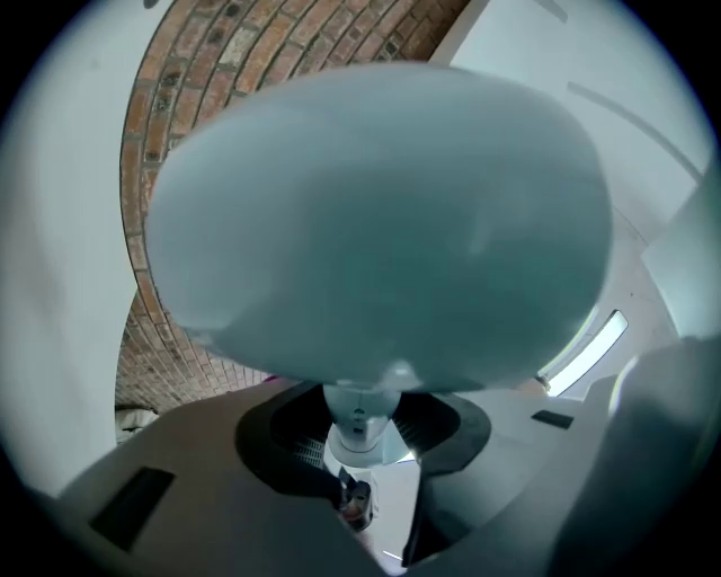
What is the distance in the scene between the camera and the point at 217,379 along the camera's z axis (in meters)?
0.823
